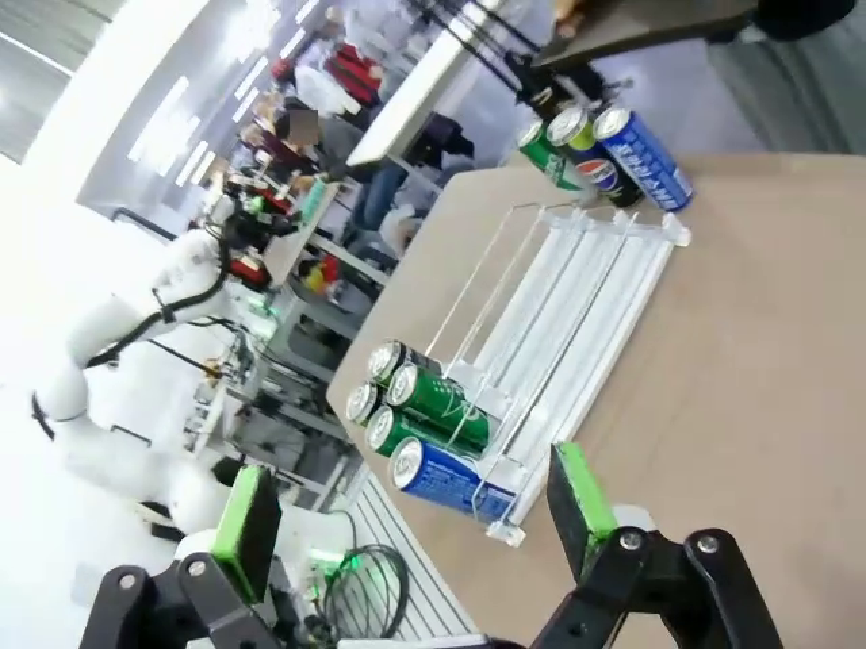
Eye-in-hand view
Q: Splitting the photo down the middle, which half would be wrong to throw away if the blue can at pixel (624, 134) is needed, right or left?
A: right
Q: From the camera's view, a person staring at the blue can at pixel (624, 134) hears 'look at the green can at pixel (435, 399)'. Which way do they turn, left or right?
A: left
Q: Turn the image upside down: which of the green can at pixel (435, 399) or the blue can at pixel (624, 134) would now appear higher?
A: the green can
